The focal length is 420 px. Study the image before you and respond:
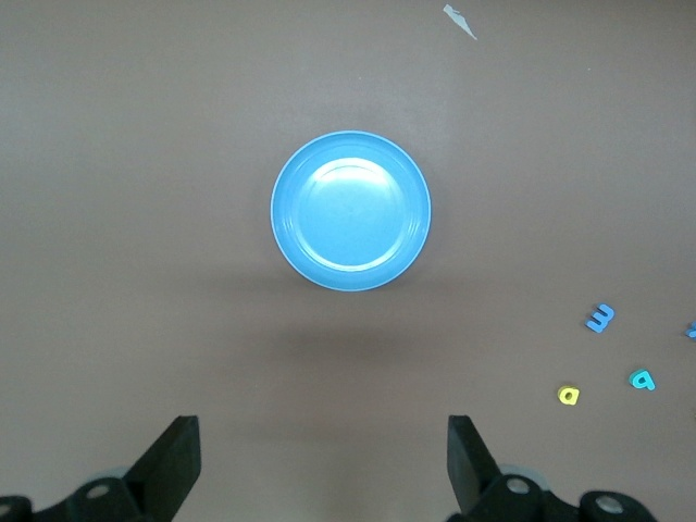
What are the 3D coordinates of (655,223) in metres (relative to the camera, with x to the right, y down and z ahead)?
(0.397, -0.055, 0.546)

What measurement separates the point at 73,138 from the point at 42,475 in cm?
48.3

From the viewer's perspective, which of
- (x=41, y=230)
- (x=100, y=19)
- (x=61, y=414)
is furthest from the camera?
(x=61, y=414)

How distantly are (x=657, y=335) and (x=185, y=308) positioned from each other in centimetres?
64.5

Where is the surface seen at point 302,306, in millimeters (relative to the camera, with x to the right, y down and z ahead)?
(-65, 54, 564)

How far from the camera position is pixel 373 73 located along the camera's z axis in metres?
0.514

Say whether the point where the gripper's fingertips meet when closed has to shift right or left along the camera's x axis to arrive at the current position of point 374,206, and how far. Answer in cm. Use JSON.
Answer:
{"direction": "right", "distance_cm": 4.0}

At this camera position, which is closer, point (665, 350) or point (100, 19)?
point (100, 19)

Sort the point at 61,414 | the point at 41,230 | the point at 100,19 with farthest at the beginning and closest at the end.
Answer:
1. the point at 61,414
2. the point at 41,230
3. the point at 100,19

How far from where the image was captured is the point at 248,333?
0.571 meters

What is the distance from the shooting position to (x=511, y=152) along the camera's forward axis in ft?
1.738

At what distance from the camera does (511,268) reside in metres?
0.556

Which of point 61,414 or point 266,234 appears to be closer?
point 266,234

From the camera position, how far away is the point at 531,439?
600 millimetres

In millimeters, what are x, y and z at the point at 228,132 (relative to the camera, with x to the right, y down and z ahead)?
(-153, -167, 525)

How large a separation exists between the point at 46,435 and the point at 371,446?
0.465m

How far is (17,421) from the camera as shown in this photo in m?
0.594

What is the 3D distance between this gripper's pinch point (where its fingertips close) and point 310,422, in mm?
461

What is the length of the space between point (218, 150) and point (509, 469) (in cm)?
59.9

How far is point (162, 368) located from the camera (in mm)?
580

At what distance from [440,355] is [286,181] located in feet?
1.015

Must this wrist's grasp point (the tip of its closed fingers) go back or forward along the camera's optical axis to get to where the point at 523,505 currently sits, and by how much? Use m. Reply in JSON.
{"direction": "back", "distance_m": 0.067}

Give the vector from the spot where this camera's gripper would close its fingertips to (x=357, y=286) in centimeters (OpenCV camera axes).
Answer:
(1.8, -3.6, 37.4)

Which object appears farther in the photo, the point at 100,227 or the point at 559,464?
the point at 559,464

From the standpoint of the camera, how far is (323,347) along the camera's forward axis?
1.884ft

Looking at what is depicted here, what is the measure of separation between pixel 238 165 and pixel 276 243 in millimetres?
108

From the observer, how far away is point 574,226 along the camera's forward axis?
1.792 ft
